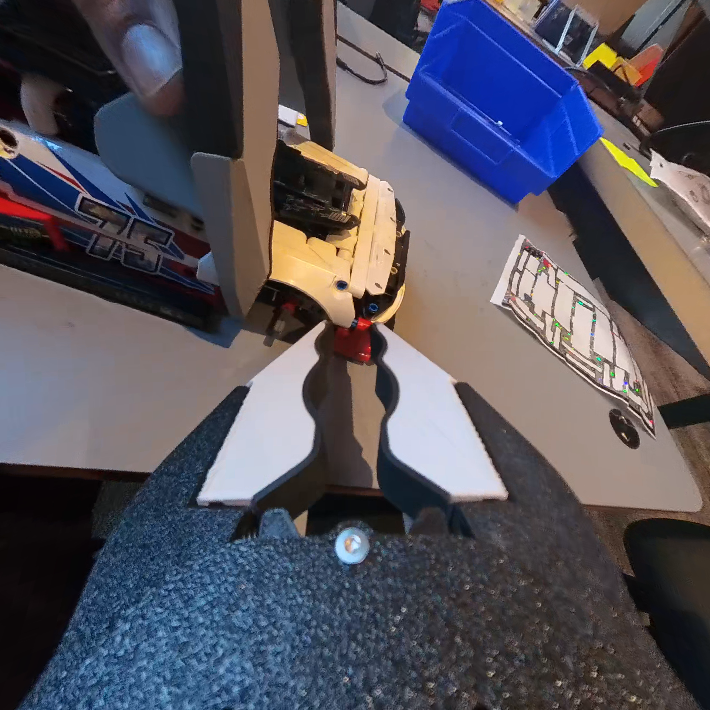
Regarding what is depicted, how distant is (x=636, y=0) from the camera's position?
1244mm

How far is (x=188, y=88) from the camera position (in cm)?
7.6

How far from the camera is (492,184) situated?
0.389m

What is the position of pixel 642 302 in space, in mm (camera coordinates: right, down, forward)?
(346, -64, 359)

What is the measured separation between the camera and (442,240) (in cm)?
28.2

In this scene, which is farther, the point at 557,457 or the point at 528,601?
the point at 557,457

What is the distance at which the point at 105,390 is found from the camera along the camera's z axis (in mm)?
121

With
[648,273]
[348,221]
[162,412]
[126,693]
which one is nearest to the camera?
[126,693]

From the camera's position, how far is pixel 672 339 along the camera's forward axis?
323mm

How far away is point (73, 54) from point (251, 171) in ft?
0.239

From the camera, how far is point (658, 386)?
1630 millimetres

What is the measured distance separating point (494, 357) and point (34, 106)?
10.68 inches

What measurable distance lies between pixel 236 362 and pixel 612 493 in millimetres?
271

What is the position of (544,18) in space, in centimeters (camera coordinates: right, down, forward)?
(86.1, -152.9, 135.3)

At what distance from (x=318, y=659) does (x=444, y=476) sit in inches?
1.57

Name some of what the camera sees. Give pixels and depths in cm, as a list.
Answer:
- large outlined number decal (127,238): 12.5 cm
- used white sticker sheet (576,323): 31.4 cm

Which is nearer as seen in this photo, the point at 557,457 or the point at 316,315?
the point at 316,315

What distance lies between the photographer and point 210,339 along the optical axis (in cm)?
14.9
